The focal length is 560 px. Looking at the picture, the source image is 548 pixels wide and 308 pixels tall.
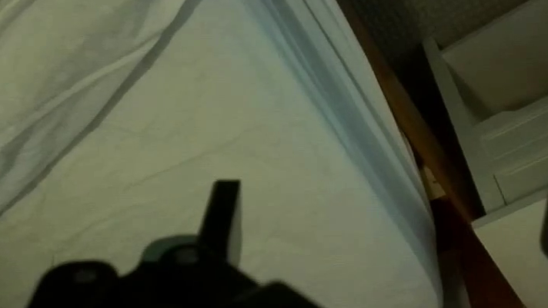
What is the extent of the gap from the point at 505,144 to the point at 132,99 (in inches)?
24.98

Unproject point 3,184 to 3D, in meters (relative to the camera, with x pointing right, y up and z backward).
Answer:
(-0.327, -0.037, -0.689)

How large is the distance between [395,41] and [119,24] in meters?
0.930

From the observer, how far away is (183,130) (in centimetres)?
66.6

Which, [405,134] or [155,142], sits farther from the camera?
[405,134]

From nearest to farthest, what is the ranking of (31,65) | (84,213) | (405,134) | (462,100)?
(31,65)
(84,213)
(405,134)
(462,100)

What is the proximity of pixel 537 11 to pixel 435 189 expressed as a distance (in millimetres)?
564

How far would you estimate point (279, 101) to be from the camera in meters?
0.646

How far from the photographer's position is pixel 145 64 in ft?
2.041

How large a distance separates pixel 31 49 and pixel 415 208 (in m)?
0.559

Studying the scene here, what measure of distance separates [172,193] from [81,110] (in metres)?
0.158

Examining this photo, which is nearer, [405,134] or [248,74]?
[248,74]

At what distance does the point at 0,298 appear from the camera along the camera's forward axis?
850 mm

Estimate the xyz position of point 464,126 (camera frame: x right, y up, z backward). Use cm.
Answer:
(35.6, 5.2, -105.0)

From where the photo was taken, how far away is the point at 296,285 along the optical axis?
0.783 metres

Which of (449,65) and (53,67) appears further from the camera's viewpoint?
(449,65)

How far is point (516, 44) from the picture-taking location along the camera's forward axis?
4.119 feet

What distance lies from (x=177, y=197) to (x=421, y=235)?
13.95 inches

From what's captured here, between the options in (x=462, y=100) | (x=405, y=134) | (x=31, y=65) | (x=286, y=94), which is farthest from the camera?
(x=462, y=100)

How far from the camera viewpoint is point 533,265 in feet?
2.653

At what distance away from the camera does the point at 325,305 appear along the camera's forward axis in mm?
797

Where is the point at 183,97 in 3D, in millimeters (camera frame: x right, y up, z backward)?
(-103, 64, -644)

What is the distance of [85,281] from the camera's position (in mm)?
106
